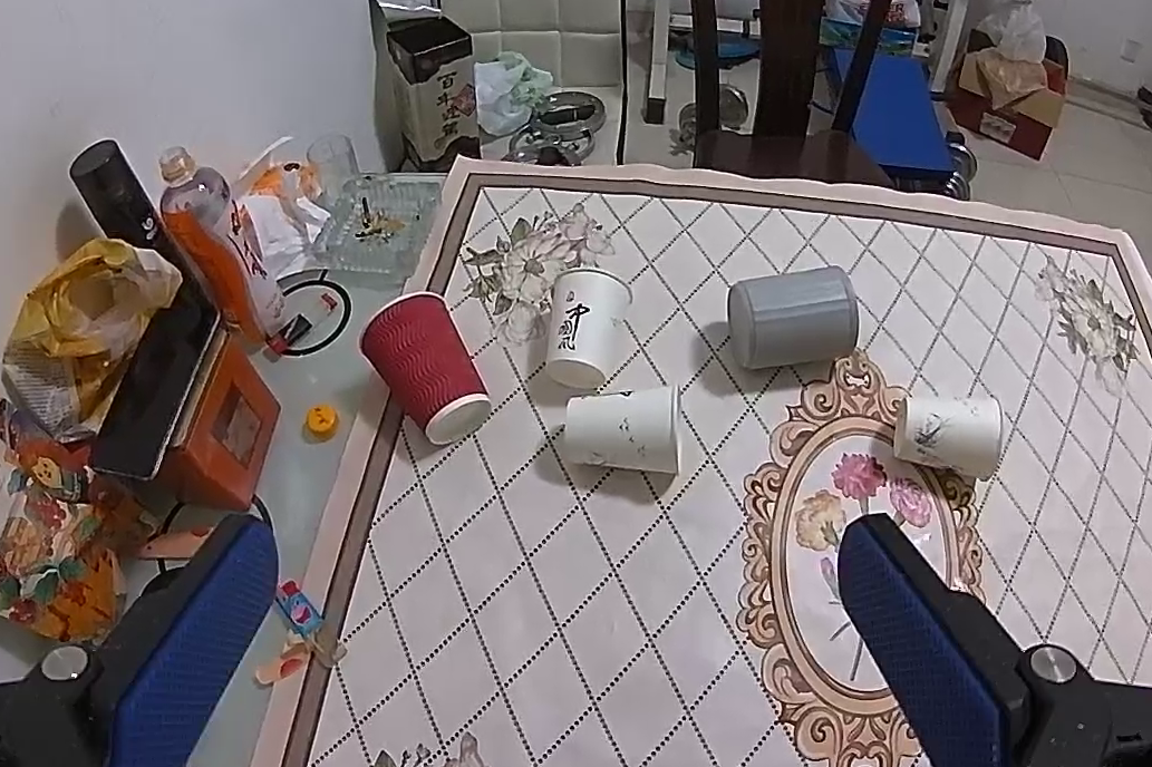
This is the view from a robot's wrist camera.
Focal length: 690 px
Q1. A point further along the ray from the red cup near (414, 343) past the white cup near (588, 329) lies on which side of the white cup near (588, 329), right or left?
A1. Right.

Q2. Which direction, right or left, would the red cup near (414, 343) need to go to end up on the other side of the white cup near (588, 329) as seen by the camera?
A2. Right.

